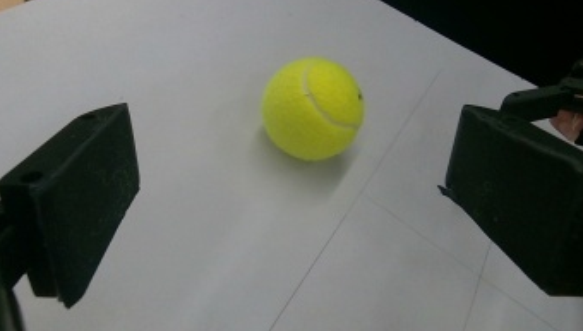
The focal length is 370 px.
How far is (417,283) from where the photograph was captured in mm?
236

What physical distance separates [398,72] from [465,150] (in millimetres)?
284

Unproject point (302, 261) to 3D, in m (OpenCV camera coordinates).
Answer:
(0.006, 0.057, 0.223)

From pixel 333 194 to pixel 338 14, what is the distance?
225mm

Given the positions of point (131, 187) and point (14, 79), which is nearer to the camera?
point (131, 187)

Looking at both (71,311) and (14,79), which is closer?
(71,311)

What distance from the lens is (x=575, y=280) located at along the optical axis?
0.237 feet

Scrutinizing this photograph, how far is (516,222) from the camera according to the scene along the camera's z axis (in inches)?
3.16

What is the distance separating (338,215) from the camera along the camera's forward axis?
0.249 m

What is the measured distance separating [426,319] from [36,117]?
0.271 metres

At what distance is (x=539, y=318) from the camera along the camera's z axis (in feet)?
0.803

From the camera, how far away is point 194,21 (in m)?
0.324

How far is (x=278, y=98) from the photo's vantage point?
0.225 meters

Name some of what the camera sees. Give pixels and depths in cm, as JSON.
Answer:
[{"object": "ball", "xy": [312, 108], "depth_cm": 21.8}]

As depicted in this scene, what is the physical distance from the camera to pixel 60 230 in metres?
0.065

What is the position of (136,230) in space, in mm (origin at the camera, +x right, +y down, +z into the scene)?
(-88, 37, 206)

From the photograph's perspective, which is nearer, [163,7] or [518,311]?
[518,311]

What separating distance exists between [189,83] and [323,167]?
0.120 meters
